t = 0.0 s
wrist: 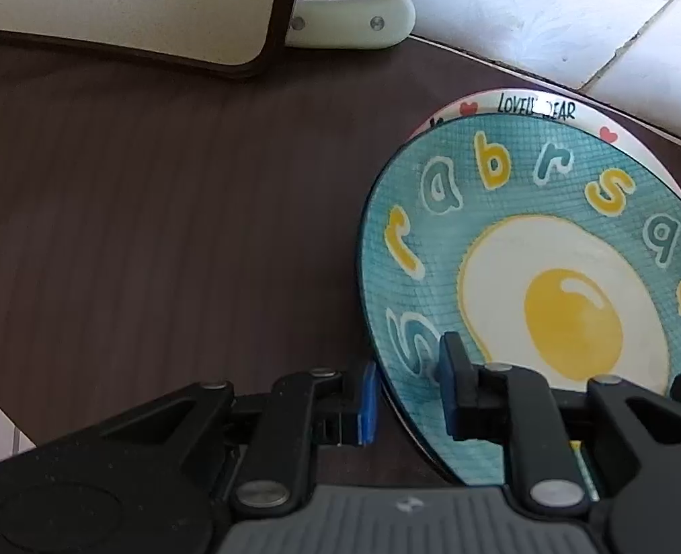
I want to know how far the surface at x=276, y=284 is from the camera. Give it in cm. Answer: 21.0
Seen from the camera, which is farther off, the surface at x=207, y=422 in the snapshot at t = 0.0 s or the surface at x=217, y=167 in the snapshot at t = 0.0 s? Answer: surface at x=217, y=167 in the snapshot at t = 0.0 s
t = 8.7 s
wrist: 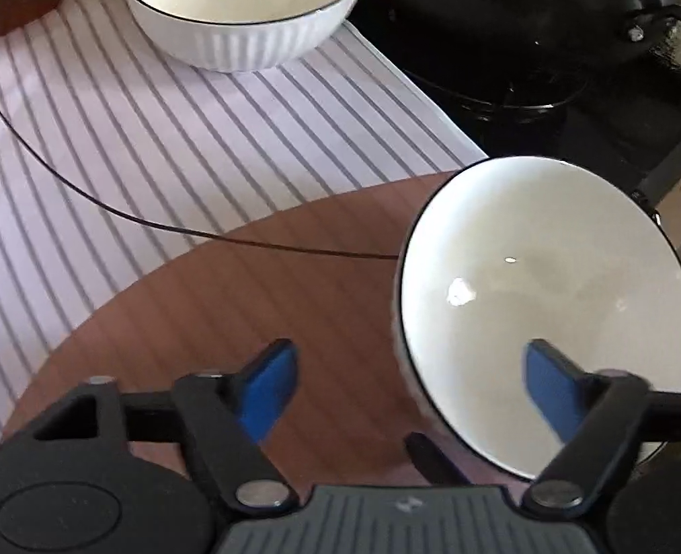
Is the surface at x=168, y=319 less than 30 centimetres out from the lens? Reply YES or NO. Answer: YES.
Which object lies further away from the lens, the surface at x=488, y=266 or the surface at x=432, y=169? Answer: surface at x=432, y=169
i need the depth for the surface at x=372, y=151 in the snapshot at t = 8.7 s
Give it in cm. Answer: 23.2
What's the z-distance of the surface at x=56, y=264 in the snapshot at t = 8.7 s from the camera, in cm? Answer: 18.7
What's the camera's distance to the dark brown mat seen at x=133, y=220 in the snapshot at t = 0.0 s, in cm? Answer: 20.3
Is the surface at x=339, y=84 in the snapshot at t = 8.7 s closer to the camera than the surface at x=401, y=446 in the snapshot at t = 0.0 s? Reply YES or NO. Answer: NO.
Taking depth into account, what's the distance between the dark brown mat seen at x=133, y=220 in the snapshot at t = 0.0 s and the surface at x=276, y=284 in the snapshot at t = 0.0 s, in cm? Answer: 6.9
